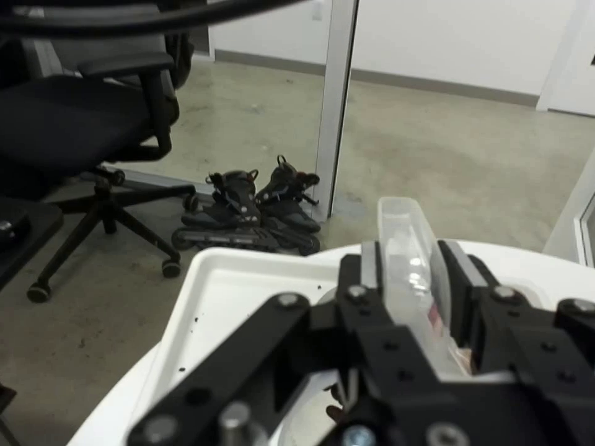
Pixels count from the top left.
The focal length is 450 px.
[INFO] true distance pixel (x=10, y=148) to pixel (x=180, y=169) (feet): 3.0
[INFO] farther object (pixel (x=414, y=256) | pixel (x=289, y=205)): pixel (x=289, y=205)
[INFO] depth reading for pixel (x=476, y=167) (feet): 7.5
[INFO] depth reading for pixel (x=10, y=148) (feet): 3.8
[INFO] depth at pixel (x=180, y=169) (feet): 6.7
[INFO] sensor-to-pixel (x=197, y=199) distance (feet): 5.6
[INFO] pixel (x=590, y=124) distance from viewpoint (feet): 9.4
[INFO] distance pixel (x=414, y=256) to pixel (x=476, y=167) (feet): 7.7
